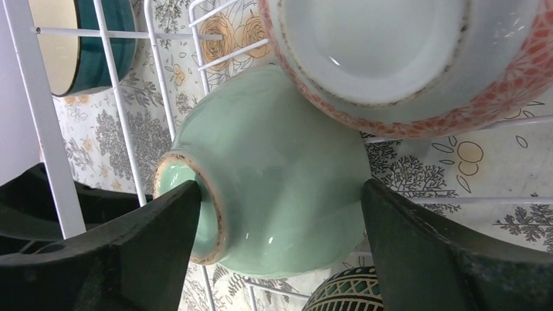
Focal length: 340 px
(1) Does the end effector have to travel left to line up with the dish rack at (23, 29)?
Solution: yes
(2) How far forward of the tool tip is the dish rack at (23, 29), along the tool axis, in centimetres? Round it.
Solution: I'd say 5 cm.
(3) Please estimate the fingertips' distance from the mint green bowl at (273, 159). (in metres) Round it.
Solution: Looks like 0.03 m.
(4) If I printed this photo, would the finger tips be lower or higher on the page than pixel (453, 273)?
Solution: The finger tips are higher in the photo.
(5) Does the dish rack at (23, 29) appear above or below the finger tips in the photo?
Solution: In the photo, the dish rack at (23, 29) is above the finger tips.
